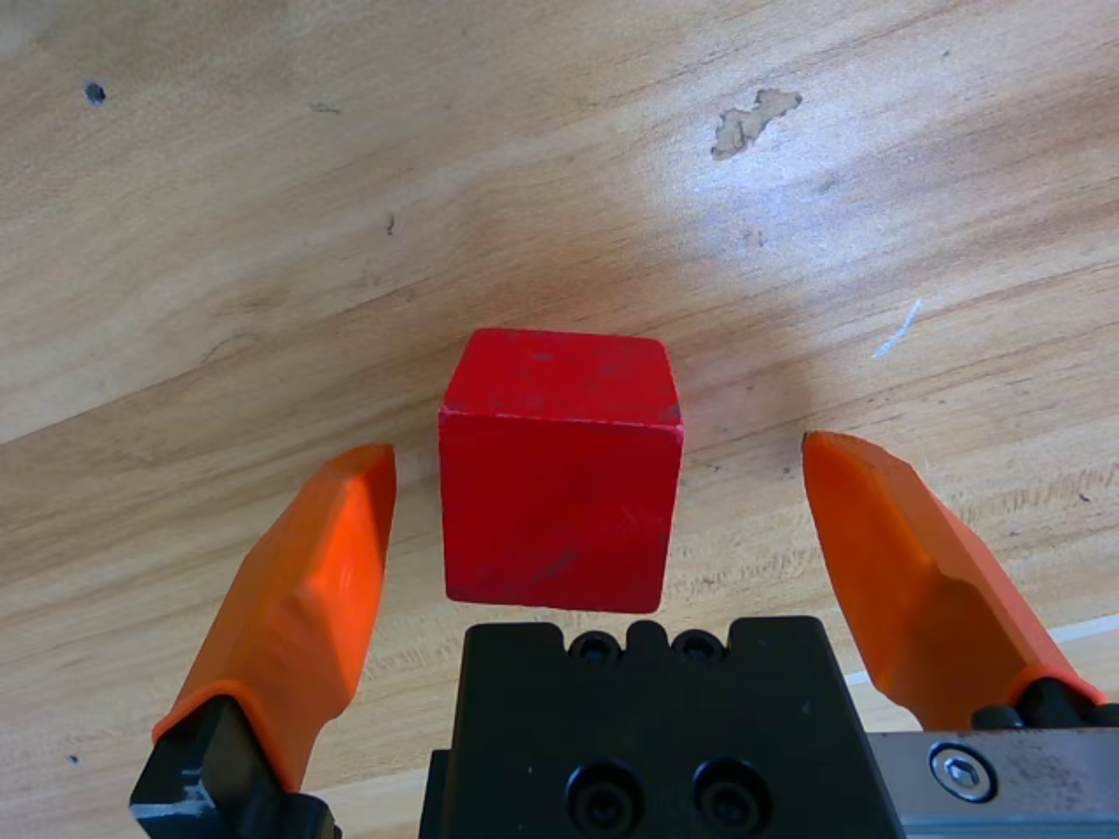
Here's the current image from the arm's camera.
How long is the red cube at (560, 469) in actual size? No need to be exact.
Roughly 5 cm at its longest.

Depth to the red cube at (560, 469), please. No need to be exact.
It's about 11 cm away.

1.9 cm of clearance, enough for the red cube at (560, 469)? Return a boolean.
false

